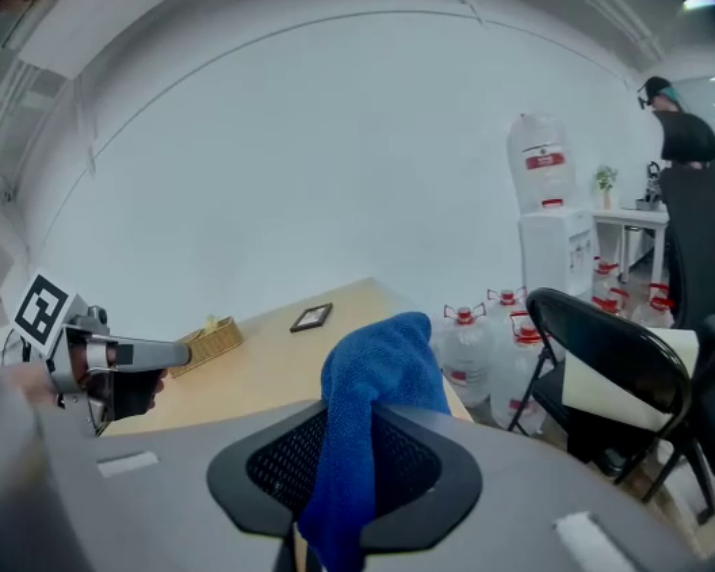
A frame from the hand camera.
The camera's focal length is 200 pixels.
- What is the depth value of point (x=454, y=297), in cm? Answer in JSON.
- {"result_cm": 100.9}
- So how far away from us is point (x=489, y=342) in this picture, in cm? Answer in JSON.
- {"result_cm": 80.2}
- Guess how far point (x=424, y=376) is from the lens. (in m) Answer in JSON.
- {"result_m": 0.106}
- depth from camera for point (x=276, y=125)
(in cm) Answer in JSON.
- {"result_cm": 75.3}
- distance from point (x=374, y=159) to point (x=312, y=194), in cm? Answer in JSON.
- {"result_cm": 31.3}
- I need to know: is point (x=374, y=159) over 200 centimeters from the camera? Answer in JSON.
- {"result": false}
